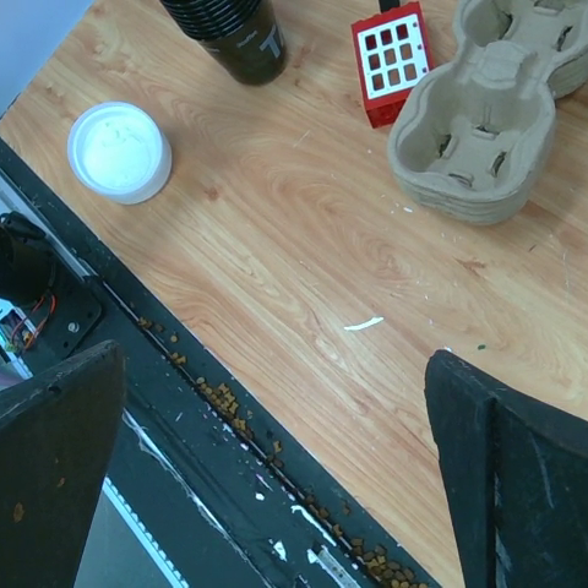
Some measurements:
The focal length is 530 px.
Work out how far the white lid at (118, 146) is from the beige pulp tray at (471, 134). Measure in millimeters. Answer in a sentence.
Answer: The white lid at (118, 146) and the beige pulp tray at (471, 134) are 336 millimeters apart.
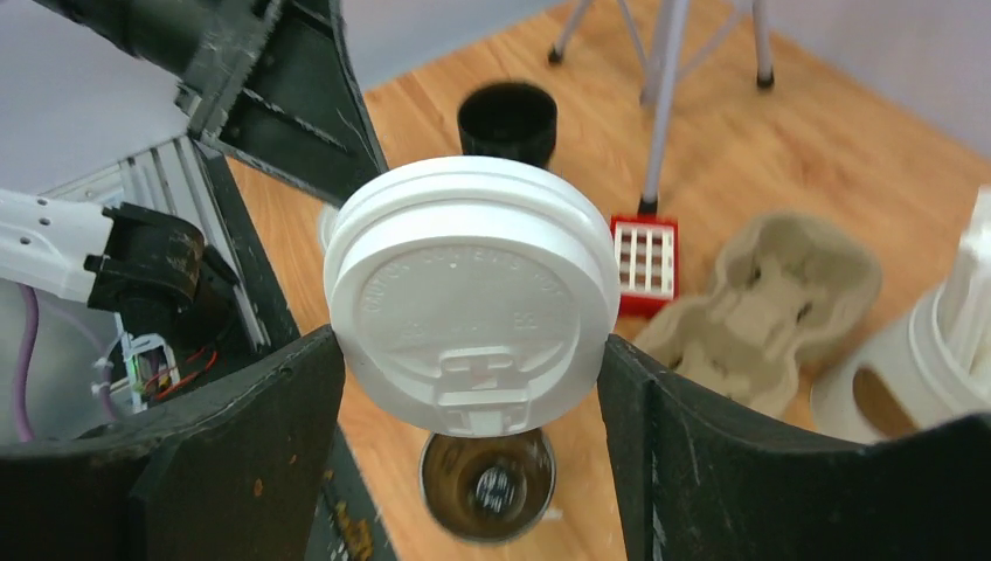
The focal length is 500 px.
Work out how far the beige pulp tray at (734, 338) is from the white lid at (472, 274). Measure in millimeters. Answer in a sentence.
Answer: The beige pulp tray at (734, 338) and the white lid at (472, 274) are 320 millimeters apart.
